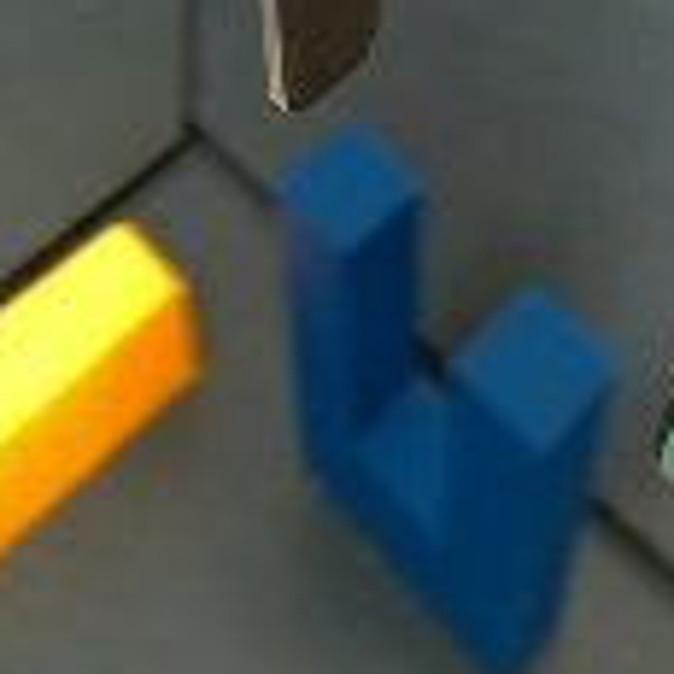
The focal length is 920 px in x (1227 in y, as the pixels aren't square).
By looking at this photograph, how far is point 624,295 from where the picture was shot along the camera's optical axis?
31.1 centimetres

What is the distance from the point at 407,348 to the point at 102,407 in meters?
0.11

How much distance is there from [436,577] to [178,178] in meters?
0.20

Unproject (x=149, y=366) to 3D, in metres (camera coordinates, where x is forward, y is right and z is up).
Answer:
(0.338, -0.066, -0.008)

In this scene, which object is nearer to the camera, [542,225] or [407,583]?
[407,583]

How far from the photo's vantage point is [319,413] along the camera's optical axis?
0.31 m

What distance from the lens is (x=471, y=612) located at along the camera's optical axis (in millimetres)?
278

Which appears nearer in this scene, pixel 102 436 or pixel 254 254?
pixel 102 436

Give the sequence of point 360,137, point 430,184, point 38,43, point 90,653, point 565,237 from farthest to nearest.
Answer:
point 38,43
point 430,184
point 565,237
point 90,653
point 360,137

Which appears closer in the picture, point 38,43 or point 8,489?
point 8,489

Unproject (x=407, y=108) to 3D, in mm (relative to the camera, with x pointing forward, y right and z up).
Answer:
(365, 28, 67)

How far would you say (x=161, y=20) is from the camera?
417 millimetres

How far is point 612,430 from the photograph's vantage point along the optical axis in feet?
1.02

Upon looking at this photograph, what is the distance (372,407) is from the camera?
0.967 feet

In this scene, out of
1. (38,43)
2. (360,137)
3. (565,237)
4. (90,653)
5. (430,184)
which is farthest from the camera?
(38,43)

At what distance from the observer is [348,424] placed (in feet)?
0.96

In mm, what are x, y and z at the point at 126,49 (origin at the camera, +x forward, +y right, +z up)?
(408, -89, 91)

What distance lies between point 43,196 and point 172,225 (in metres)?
0.05

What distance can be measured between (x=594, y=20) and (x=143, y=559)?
212mm

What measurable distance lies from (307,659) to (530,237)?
5.39 inches

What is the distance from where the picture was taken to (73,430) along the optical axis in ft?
1.07

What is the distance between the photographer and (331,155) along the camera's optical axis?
0.27 m

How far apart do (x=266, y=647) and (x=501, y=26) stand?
0.619 ft
